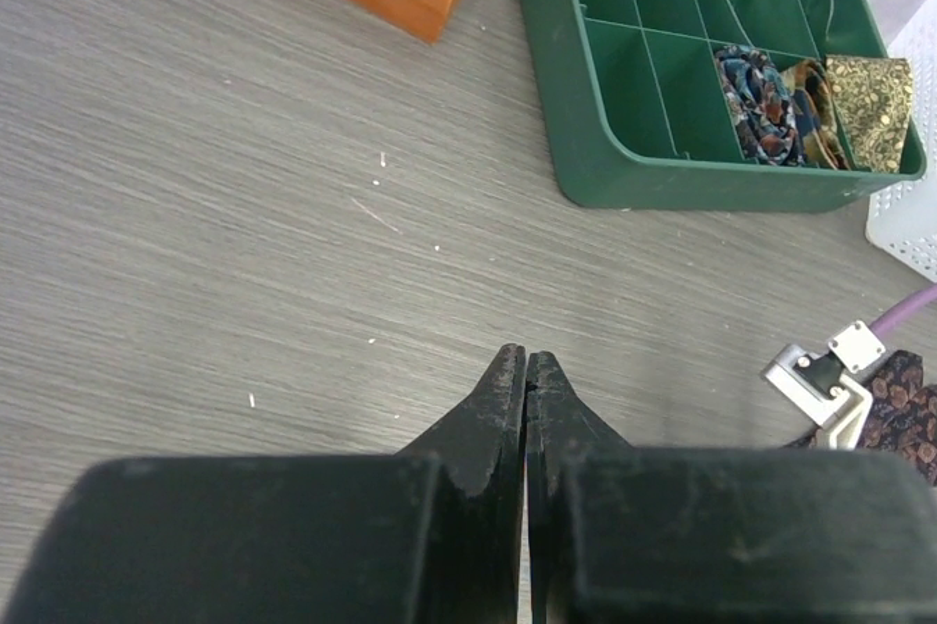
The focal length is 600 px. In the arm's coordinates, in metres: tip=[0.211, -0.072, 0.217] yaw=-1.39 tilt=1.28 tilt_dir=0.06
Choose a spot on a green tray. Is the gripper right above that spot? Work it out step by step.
Green tray: at (630, 15)
Where the gripper would land: (375, 457)
Offset right in the image ≈ 0.135 m
Offset up in the image ≈ 0.303 m
Image right, in the arm's axes = (cos(yaw), sin(yaw)) = (cos(-1.39), sin(-1.39)) = (0.180, -0.984)
Image up, in the arm's axes = (-sin(yaw), cos(yaw)) = (0.984, 0.180)
Move = offset right · image right + offset up · image up = 0.135 · (0.180, -0.984) + 0.303 · (0.984, 0.180) = (0.322, -0.078) m
Goal = tip + move = (0.211, -0.072) + (0.322, -0.078) = (0.533, -0.150) m
Length of the move = √(0.322² + (-0.078)²) = 0.331 m
Lined up (within 0.02 m)? 0.331 ≥ 0.02, so no
